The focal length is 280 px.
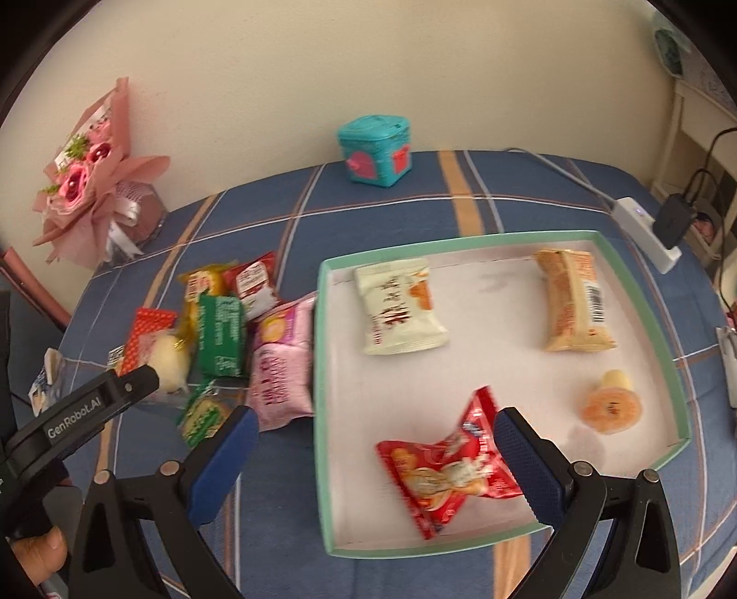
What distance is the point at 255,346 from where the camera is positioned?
213mm

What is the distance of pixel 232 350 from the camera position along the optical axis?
21.6 centimetres

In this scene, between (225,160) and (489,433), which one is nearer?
(489,433)

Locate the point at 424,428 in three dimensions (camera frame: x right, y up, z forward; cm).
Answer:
(3.6, -7.3, 18.9)

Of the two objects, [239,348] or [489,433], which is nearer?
[489,433]

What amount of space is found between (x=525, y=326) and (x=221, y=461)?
0.230 meters

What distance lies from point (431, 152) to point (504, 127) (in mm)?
138

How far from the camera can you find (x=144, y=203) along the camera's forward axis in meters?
0.390

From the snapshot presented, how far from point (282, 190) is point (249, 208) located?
0.060 metres

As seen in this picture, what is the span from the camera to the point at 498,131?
356mm

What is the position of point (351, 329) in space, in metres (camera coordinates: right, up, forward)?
(-0.018, -0.004, 0.240)

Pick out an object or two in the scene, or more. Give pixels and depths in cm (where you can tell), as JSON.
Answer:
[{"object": "teal box", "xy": [376, 154], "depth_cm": 30.9}, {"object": "pink bouquet", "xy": [87, 184]}, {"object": "mint-rimmed tray", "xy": [322, 368], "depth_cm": 19.9}, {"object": "red packet", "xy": [452, 469], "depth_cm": 13.1}, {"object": "orange-tan packet", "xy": [575, 300], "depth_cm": 17.7}, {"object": "jelly cup", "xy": [607, 406], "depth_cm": 14.4}]

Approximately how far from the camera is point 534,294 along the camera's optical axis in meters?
0.229

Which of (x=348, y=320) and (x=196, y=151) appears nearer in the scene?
(x=348, y=320)

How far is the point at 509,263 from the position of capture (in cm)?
25.1

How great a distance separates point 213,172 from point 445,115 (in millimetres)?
431

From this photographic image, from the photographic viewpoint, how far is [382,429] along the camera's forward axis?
19.3 centimetres

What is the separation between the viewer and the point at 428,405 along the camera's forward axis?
197 millimetres
